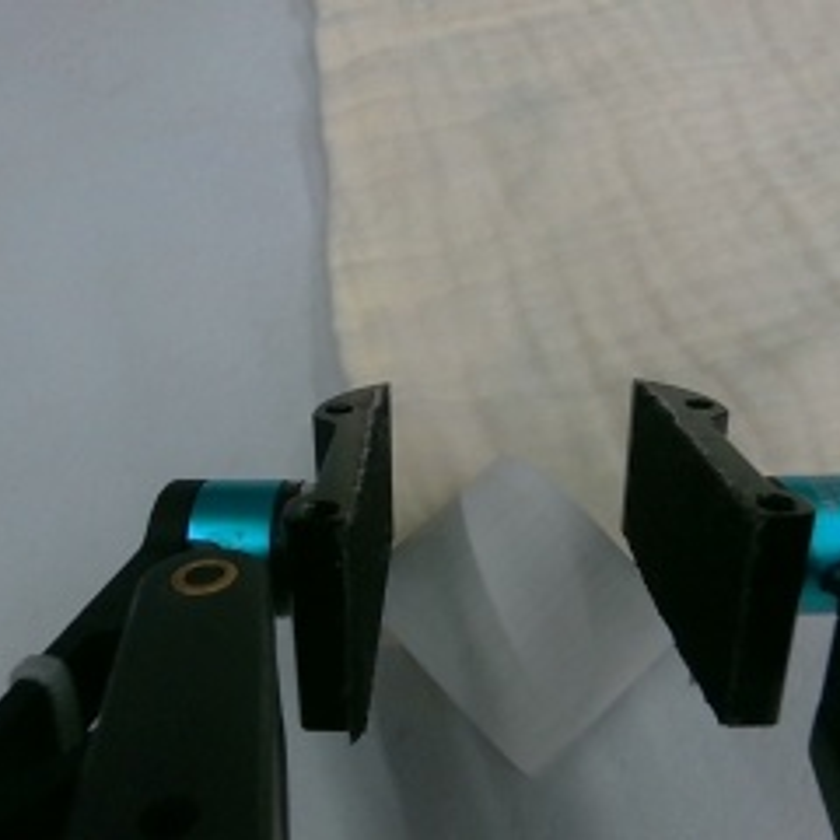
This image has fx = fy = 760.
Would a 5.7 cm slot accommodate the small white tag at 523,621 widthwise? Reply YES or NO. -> YES.
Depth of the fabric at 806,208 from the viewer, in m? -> Its depth is about 0.145 m.
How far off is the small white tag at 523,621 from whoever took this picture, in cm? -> 11.7 cm.
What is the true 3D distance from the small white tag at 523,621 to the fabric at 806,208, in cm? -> About 9.6 cm, straight-line.
